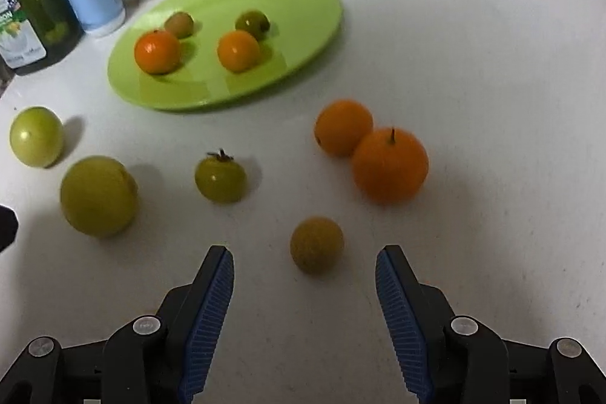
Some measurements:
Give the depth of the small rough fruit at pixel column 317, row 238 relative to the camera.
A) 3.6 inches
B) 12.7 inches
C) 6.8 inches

C

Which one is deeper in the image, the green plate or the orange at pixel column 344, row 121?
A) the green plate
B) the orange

A

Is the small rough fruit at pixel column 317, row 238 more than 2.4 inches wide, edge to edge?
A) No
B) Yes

A

